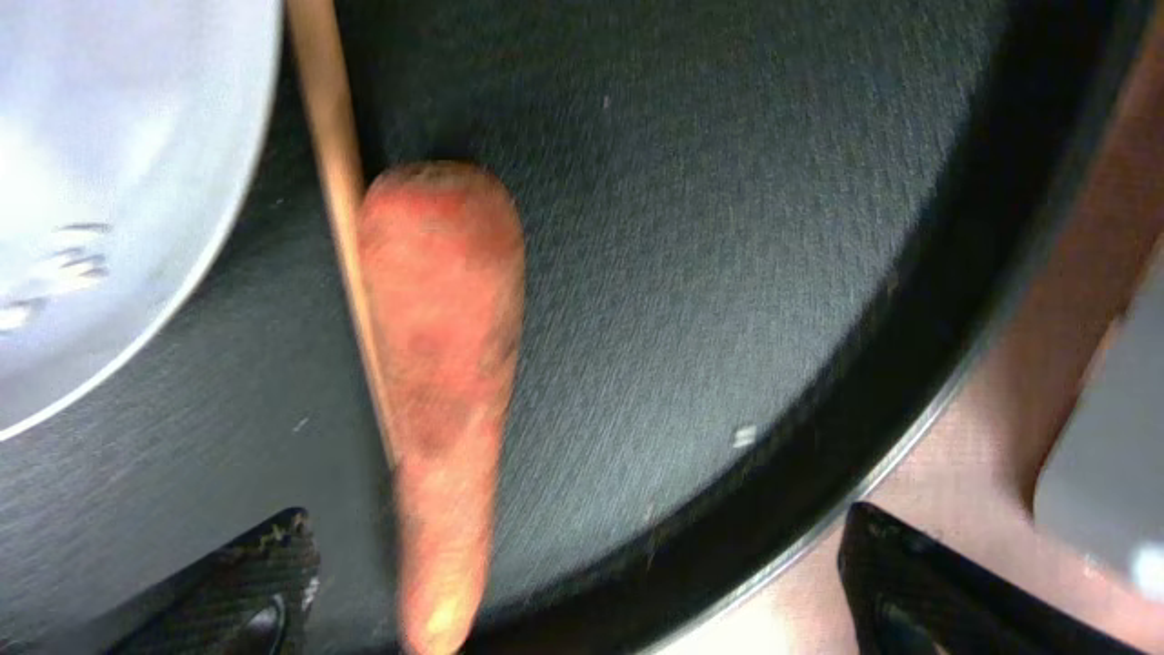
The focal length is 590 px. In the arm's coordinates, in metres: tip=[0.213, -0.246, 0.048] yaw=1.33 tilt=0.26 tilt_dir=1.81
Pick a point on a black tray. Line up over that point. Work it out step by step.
Black tray: pixel (790, 166)
Going straight down, the gripper lands at: (525, 384)
Error right in the picture ~ 0.068 m
Error up in the picture ~ 0.053 m
Picture right, in the arm's axes = (cos(yaw), sin(yaw)) = (cos(1.33), sin(1.33)) = (0.238, 0.971)
Picture up, in the arm's axes = (-sin(yaw), cos(yaw)) = (-0.971, 0.238)
Move = error right * picture right + error up * picture up = 0.068 * (0.238, 0.971) + 0.053 * (-0.971, 0.238) = (-0.035, 0.079) m
New position = tip + move = (0.213, -0.246) + (-0.035, 0.079) = (0.178, -0.167) m
Distance to move = sqrt((-0.035)**2 + 0.079**2) = 0.086 m
Lined up before the move (within 0.02 m)? 0.086 >= 0.02, so no
